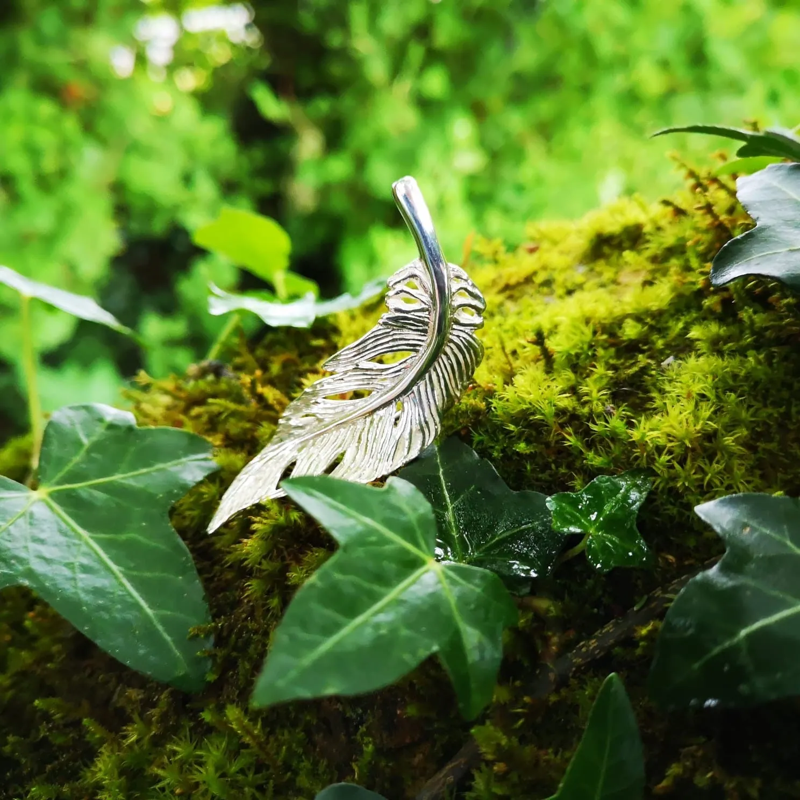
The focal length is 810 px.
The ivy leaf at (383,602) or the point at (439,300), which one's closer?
The ivy leaf at (383,602)
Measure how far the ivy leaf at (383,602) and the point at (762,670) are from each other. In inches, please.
2.1 inches
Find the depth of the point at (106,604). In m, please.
0.141 meters
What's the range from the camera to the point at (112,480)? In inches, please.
6.0 inches
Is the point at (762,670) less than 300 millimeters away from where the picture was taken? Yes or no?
Yes
